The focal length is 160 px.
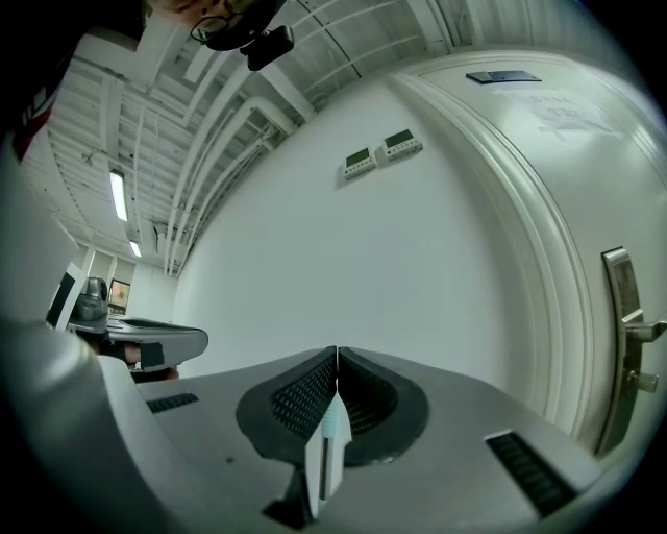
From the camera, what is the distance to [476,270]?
17.5cm

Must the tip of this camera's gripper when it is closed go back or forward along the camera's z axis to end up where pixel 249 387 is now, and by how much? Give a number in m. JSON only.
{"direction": "back", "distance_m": 0.056}

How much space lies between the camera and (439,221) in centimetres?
22.4

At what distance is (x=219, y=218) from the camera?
4.245 feet

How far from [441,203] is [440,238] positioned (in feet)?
0.217

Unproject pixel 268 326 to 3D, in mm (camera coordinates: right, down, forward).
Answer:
(-175, 158, 384)

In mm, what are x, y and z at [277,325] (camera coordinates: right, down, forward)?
(-141, 145, 364)

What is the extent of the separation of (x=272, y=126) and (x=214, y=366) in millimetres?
1481

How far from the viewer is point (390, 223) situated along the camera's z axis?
0.274 m

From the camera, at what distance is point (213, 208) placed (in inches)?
67.28

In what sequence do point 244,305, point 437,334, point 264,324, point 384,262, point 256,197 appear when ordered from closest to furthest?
point 437,334 → point 384,262 → point 264,324 → point 244,305 → point 256,197

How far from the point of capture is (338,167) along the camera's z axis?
1.373 feet

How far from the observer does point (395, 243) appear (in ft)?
0.847

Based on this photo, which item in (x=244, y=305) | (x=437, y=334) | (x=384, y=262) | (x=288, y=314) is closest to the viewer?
(x=437, y=334)

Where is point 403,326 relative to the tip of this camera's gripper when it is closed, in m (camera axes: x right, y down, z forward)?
(0.108, 0.035, 0.105)

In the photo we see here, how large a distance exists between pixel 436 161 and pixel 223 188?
1993mm

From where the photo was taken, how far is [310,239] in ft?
1.264

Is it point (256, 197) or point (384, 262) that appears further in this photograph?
point (256, 197)

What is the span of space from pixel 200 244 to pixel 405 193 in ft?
7.635

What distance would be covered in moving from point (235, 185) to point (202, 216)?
3.002 ft

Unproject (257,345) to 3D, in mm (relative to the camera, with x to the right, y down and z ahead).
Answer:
(-215, 220, 389)

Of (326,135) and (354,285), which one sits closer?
(354,285)

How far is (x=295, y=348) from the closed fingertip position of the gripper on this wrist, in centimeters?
25.1

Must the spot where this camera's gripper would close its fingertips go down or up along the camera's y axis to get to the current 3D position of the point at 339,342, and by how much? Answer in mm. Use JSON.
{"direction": "down", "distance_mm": 80}

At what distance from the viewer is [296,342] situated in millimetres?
315

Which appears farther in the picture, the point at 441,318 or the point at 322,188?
the point at 322,188

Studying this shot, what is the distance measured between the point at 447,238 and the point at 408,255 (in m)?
0.068
